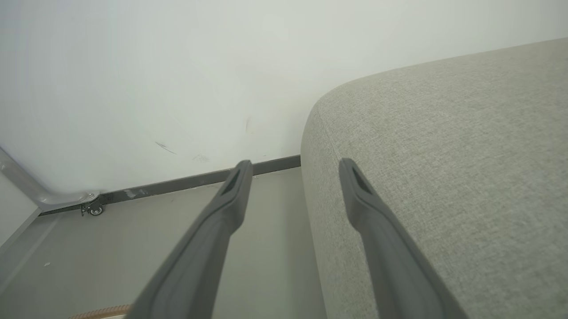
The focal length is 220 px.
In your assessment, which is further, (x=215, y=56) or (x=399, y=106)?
(x=215, y=56)

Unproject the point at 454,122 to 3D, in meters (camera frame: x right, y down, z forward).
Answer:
(0.140, -0.044, 0.179)

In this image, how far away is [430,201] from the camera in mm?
142

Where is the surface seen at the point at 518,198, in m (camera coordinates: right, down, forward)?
(0.135, 0.014, 0.122)

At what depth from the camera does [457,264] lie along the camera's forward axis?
0.115m

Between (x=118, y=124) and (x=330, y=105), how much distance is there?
0.640m

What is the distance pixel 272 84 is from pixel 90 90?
18.95 inches

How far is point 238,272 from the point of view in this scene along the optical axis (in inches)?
20.51

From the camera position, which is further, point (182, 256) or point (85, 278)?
point (85, 278)

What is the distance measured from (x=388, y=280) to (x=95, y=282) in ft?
2.561

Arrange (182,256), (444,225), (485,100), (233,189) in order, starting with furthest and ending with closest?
1. (485,100)
2. (444,225)
3. (233,189)
4. (182,256)

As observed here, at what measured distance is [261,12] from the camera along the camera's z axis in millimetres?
473

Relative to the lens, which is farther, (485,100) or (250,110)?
(250,110)

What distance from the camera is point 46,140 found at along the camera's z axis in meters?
0.623

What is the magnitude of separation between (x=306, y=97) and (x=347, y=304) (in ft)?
1.801

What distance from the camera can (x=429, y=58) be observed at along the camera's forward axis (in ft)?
1.814

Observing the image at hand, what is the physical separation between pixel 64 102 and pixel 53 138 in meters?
0.147

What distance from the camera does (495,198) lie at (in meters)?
0.127

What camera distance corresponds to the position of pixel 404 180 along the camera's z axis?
162mm

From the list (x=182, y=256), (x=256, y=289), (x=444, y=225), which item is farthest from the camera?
(x=256, y=289)

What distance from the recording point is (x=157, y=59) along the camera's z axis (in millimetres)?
519

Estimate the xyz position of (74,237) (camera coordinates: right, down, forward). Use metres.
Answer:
(-0.710, 0.208, 0.689)

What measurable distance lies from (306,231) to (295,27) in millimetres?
498
